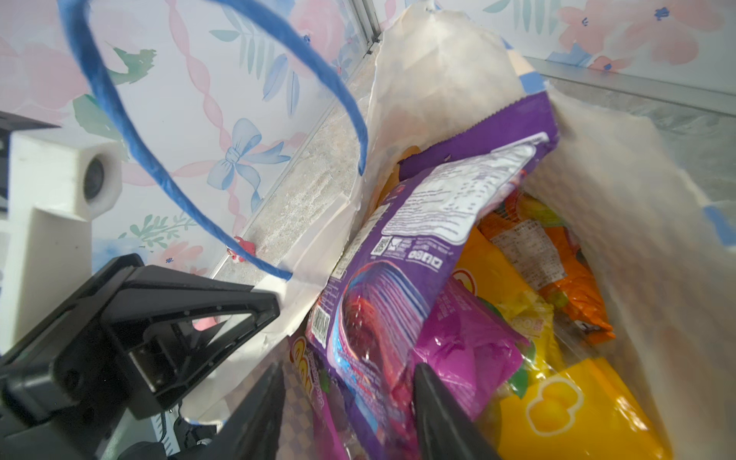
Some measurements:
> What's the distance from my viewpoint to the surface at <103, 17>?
Estimated at 0.314 m.
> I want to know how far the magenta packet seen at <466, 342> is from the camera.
The depth is 0.141 m.
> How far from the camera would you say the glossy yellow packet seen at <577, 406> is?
Estimated at 0.153 m.
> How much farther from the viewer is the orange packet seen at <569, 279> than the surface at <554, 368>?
0.033 m behind.
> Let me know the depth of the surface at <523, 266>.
I'd estimate 0.230 m.
